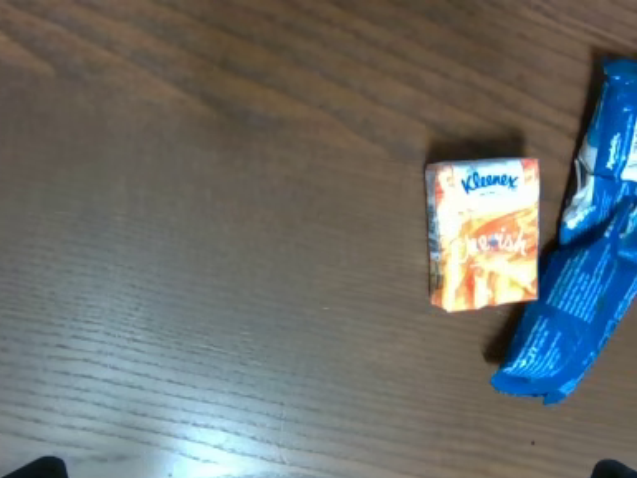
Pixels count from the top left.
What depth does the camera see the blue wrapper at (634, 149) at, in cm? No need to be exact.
roughly 27 cm
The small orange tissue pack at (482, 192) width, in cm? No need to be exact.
roughly 6 cm
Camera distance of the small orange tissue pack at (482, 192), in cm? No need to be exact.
roughly 26 cm
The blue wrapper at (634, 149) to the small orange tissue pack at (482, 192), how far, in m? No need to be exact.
roughly 0.09 m
